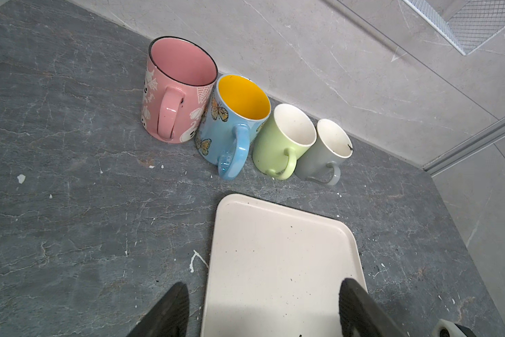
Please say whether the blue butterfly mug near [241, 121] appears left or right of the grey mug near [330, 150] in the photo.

left

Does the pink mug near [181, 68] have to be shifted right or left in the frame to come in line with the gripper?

right

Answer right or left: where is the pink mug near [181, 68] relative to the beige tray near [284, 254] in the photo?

left

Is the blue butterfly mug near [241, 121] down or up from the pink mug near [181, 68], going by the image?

down

